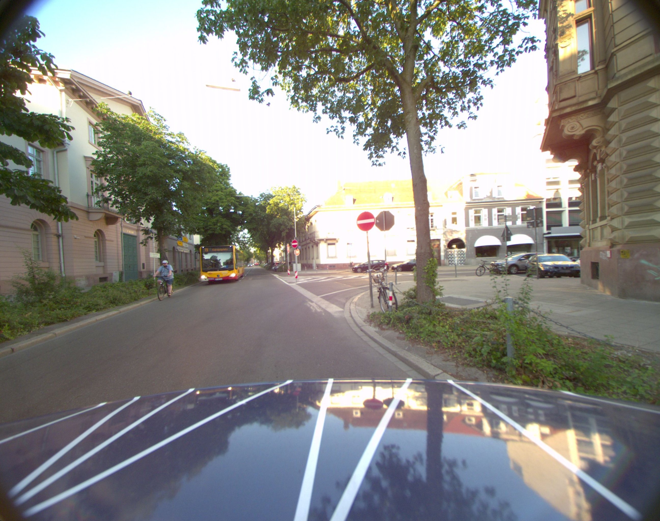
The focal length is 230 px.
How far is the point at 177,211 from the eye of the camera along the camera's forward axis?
670 inches

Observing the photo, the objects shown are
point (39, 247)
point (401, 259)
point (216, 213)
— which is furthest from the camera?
point (401, 259)

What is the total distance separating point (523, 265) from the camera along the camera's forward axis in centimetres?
1764

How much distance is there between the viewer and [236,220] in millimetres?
31730

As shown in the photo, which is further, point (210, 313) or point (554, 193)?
point (554, 193)

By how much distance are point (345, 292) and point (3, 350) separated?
10.1 metres

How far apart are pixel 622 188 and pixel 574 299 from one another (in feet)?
9.64

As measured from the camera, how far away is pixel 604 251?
635 centimetres

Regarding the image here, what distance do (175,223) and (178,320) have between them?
957 centimetres

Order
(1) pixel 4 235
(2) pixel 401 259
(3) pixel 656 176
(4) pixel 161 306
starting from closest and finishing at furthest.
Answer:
1. (3) pixel 656 176
2. (4) pixel 161 306
3. (1) pixel 4 235
4. (2) pixel 401 259

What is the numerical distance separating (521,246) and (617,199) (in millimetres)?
34421

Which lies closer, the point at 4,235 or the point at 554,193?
the point at 4,235

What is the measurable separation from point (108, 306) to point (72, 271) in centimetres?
983

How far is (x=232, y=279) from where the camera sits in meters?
17.5

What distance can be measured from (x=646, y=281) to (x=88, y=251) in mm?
26060

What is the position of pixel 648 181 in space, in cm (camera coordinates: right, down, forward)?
(684, -175, 501)

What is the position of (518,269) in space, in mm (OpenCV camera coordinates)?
(14298, 445, 17694)

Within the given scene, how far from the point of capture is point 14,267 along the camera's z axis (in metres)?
11.6

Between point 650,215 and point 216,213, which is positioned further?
point 216,213

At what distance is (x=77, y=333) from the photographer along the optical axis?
20.5 ft

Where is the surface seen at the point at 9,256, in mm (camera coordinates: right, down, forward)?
(-15832, -330, 11387)

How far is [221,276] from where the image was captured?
1734 cm

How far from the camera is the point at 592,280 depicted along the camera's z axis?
739cm
